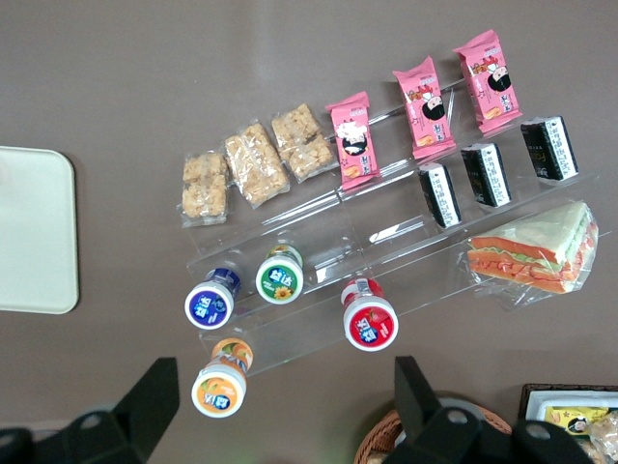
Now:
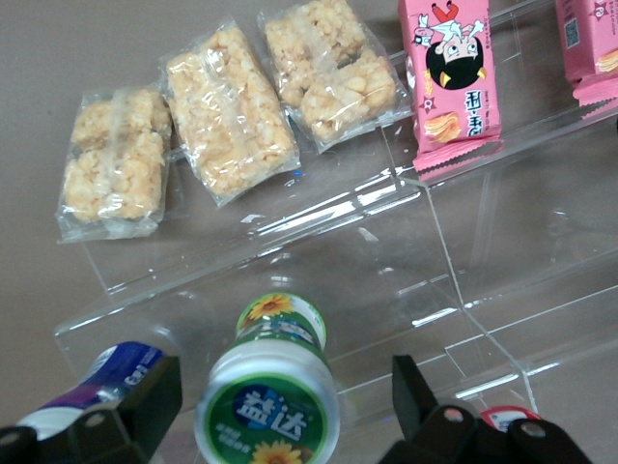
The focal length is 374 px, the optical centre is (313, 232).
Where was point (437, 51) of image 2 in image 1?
[347, 140]
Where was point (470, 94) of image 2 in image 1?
[362, 157]
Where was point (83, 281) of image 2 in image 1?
[182, 247]
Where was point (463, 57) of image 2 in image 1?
[358, 142]
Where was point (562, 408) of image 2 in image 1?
[432, 307]
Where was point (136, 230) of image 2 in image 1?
[217, 220]
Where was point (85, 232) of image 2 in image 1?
[192, 222]
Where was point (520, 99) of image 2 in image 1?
[400, 149]
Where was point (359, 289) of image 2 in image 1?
[323, 247]
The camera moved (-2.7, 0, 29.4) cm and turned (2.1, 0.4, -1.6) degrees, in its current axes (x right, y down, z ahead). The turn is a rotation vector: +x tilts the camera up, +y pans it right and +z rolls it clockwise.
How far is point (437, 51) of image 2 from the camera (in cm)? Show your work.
Match in image 1: (347, 140)
Lens distortion: small
Without the rotation = (347, 140) rotated by (-2.1, -0.4, 1.6) degrees = (346, 155)
Parallax in y = 155 - 51 = 104 px
Pixels from centre = 155 - 232 = -77 px
Depth = (focal length * move down - pixels from centre * move ahead) / parallax = (374 * 0 - (-77) * 29.4) / 104 = (0 - (-2263.8)) / 104 = 2263.8 / 104 = 21.8 cm
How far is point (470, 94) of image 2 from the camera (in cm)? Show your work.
Match in image 1: (362, 157)
Lens distortion: small
Without the rotation = (362, 157) rotated by (-2.1, -0.4, 1.6) degrees = (361, 173)
Parallax in x = 361 - 470 = -109 px
Pixels from centre = 361 - 313 = 48 px
Depth = (focal length * move right - pixels from centre * move ahead) / parallax = (374 * (-2.7) - 48 * 29.4) / (-109) = (-1009.8 - 1411.2) / (-109) = -2421 / (-109) = 22.2 cm
